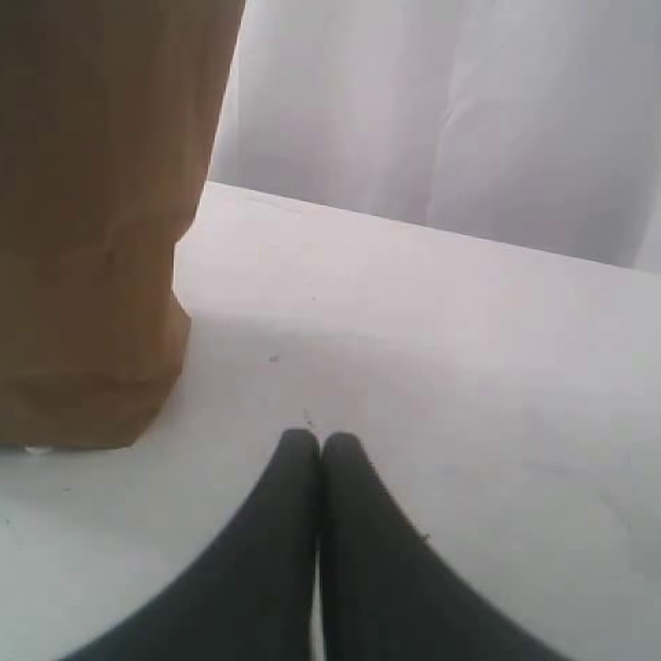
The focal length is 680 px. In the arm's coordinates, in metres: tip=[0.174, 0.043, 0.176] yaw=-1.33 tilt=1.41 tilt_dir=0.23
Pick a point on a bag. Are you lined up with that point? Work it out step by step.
Bag: at (36, 221)
Where the gripper would land if lowered vertically: below the image
Offset right in the image ~ -0.116 m
Offset up in the image ~ 0.181 m
Image right, in the arm's axes = (cos(yaw), sin(yaw)) = (cos(-1.33), sin(-1.33)) = (0.238, -0.971)
Image up, in the arm's axes = (-sin(yaw), cos(yaw)) = (0.971, 0.238)
Move = offset right * image right + offset up * image up = -0.116 * (0.238, -0.971) + 0.181 * (0.971, 0.238) = (0.148, 0.156) m
New position = tip + move = (0.174, 0.043) + (0.148, 0.156) = (0.322, 0.199) m
Distance to move = sqrt(0.148**2 + 0.156**2) = 0.215 m
Lined up (within 0.02 m)? 0.215 >= 0.02, so no
